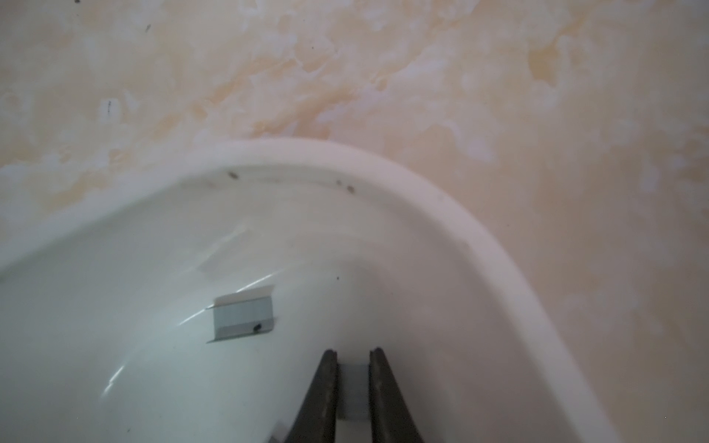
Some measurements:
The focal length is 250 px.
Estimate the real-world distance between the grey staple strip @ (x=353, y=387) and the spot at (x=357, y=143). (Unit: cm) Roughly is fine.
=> 10
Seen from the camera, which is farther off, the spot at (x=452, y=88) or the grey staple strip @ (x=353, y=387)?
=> spot at (x=452, y=88)
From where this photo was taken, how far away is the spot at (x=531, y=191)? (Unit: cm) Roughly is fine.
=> 11
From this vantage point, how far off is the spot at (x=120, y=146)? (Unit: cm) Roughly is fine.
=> 13
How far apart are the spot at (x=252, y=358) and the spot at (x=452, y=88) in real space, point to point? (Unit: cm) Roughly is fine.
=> 14
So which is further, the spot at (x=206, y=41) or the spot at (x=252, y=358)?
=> spot at (x=206, y=41)
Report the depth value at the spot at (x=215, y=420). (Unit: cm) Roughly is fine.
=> 10
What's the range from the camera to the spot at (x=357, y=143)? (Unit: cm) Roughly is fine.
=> 12
